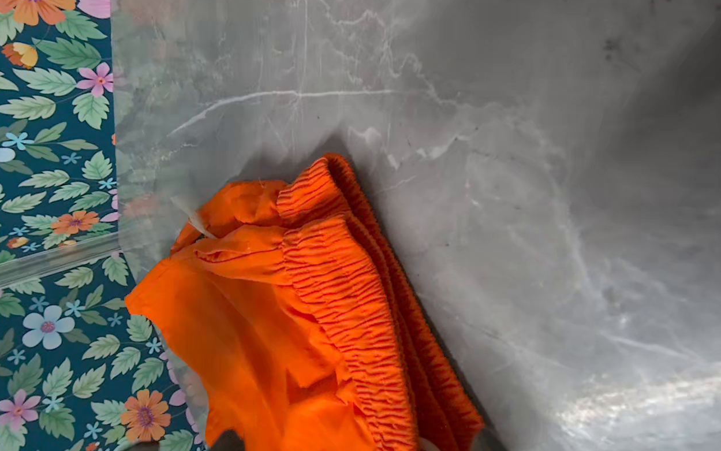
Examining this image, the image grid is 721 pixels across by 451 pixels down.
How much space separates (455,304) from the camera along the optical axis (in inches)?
7.32

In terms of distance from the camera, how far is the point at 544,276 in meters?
0.15

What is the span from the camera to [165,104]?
40.9 cm

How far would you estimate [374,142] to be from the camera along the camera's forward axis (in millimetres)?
196

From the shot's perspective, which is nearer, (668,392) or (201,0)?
(668,392)

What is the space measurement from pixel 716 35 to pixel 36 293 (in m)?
1.10

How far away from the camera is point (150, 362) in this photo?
871mm

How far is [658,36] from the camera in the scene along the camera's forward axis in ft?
0.35

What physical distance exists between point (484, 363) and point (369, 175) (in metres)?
0.10

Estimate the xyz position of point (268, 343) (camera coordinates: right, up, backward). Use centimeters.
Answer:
(-7.0, -8.4, -29.4)

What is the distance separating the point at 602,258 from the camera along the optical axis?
5.22 inches

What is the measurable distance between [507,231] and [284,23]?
16.6 cm

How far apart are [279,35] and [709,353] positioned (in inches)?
9.33

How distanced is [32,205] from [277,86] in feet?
2.38

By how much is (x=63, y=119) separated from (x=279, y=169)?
1.746 feet

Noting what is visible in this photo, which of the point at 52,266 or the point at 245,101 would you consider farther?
the point at 52,266

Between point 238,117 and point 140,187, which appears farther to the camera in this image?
point 140,187

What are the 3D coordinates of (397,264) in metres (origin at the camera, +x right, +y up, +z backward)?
(0.020, -0.020, -0.207)

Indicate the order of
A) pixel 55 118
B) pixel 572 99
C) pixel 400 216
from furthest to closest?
pixel 55 118 > pixel 400 216 > pixel 572 99

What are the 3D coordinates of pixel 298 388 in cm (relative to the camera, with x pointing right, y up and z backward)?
(-4.5, -11.2, -28.3)

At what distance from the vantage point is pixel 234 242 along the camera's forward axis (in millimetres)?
252

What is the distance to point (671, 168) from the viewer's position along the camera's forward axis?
0.11 meters

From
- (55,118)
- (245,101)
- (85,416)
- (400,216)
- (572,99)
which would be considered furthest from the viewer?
(85,416)
